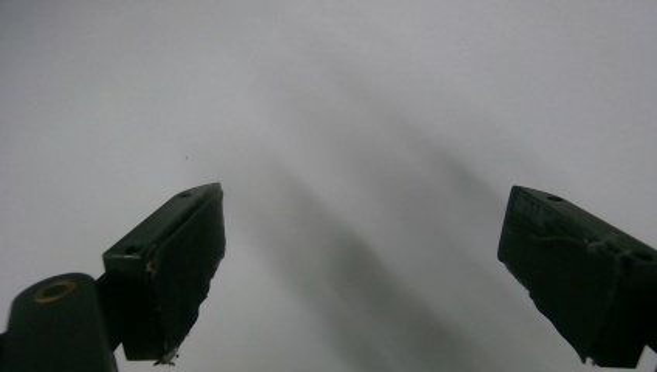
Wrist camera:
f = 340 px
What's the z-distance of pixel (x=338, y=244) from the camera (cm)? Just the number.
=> 15.9
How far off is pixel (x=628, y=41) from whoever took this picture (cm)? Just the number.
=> 18.0
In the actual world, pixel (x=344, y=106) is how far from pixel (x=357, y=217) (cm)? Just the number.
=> 6.0
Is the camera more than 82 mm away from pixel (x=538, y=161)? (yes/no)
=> yes
